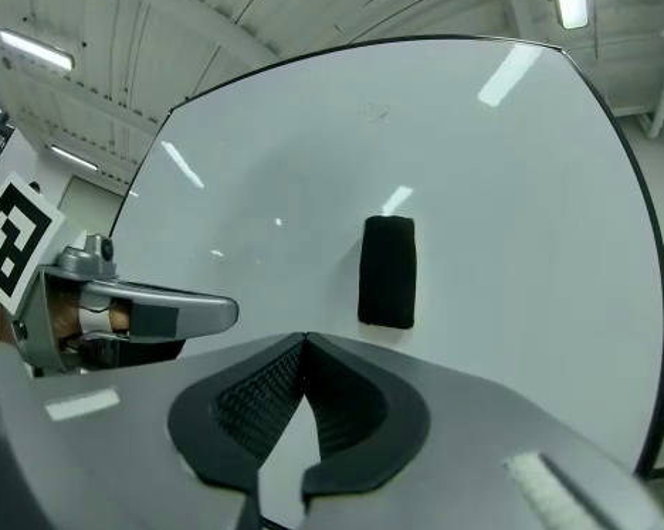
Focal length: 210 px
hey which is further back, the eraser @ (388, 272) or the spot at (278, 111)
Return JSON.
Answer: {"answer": "spot at (278, 111)"}
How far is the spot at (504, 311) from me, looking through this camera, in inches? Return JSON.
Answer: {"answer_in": 7}
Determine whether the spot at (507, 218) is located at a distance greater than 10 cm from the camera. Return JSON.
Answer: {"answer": true}
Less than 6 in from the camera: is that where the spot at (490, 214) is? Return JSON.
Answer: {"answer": false}
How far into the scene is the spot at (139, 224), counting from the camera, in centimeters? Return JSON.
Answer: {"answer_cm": 41}
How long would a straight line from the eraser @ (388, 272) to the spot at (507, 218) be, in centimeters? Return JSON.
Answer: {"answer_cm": 15}
